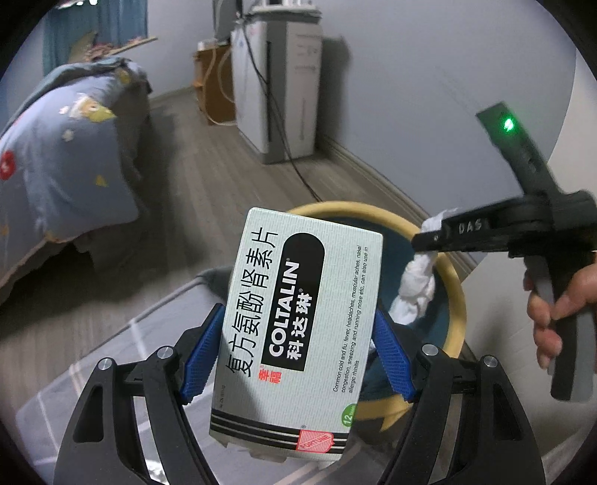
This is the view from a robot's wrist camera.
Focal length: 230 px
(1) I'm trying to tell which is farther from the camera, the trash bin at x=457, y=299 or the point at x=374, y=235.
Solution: the trash bin at x=457, y=299
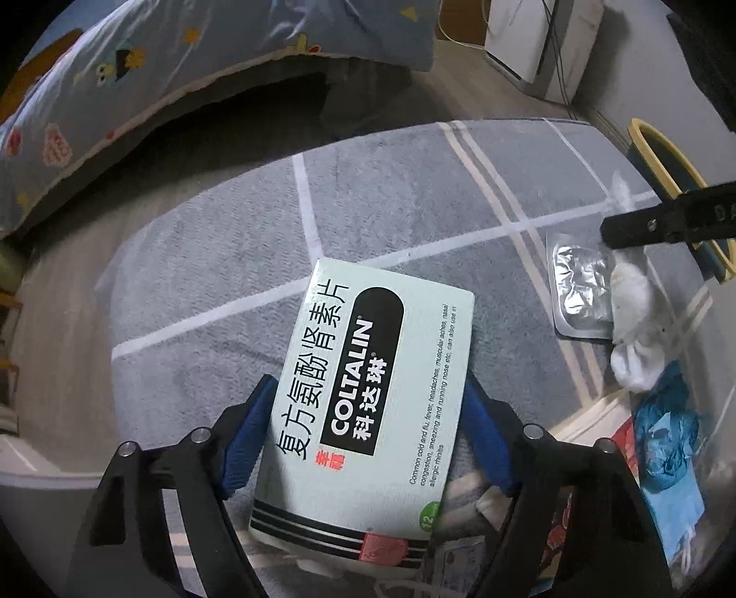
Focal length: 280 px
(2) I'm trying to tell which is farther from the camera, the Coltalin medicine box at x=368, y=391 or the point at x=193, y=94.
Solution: the point at x=193, y=94
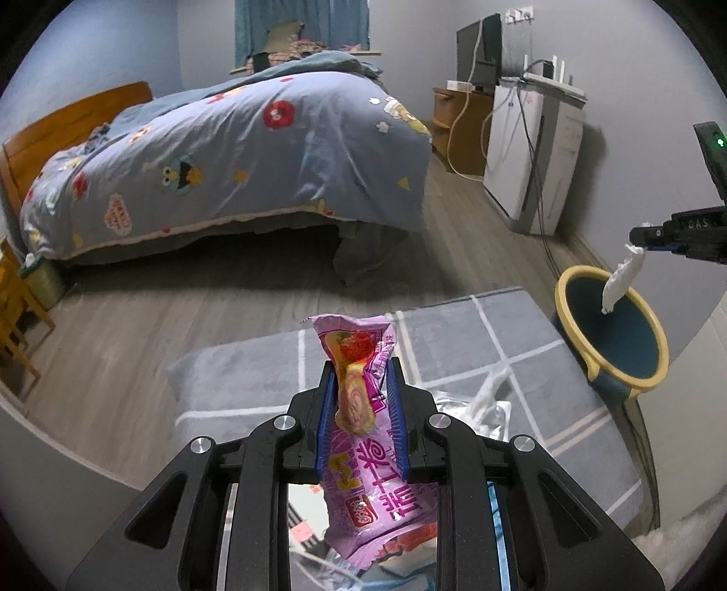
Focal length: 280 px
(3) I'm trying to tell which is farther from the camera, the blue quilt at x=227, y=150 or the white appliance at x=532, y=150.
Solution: the white appliance
